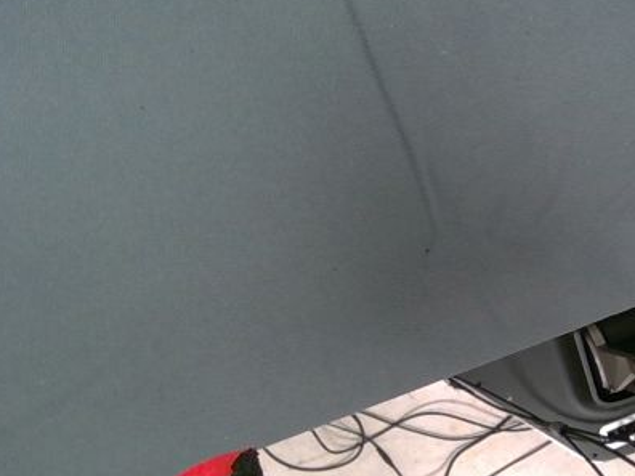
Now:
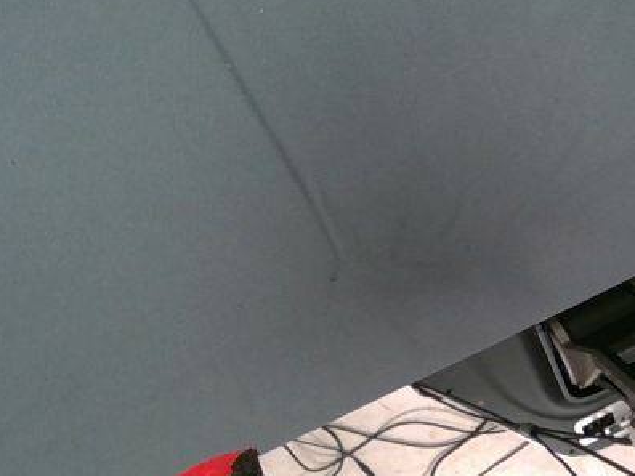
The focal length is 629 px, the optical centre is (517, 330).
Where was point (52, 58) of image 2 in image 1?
[193, 7]
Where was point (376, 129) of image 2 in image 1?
[489, 103]
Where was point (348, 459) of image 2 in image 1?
[368, 444]
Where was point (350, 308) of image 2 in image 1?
[440, 281]
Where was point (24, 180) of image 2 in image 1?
[150, 125]
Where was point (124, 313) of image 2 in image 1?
[224, 266]
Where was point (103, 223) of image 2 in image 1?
[217, 174]
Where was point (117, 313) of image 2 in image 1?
[218, 265]
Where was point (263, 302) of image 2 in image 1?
[358, 267]
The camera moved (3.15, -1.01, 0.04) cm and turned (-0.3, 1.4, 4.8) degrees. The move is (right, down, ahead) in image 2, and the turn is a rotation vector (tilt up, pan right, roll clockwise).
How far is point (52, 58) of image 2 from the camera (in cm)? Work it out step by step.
Match in image 1: (193, 7)
Lens distortion: too large to triangulate
Depth ~ 21.1 cm
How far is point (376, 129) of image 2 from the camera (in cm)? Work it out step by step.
Match in image 1: (489, 103)
Lens distortion: small
With the camera's turn undone = (489, 103) rotated by (0.3, -1.4, -4.8) degrees = (454, 103)
Parallax in x = 454 - 376 = 78 px
Pixels from centre = 454 - 517 = -63 px
Depth = (focal length * move right - pixels from centre * move ahead) / parallax = (629 * 3.15 - (-63) * 0.04) / 78 = (1981.35 - (-2.52)) / 78 = 1983.87 / 78 = 25.4 cm
